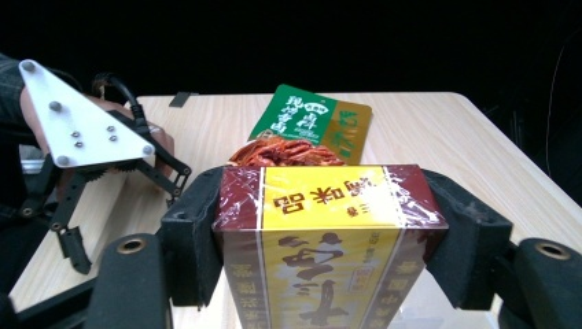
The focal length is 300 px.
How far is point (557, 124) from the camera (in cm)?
111.2
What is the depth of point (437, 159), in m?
0.413
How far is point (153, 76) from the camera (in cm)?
81.1
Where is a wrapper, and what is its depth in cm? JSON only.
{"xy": [330, 230], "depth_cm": 7.5}
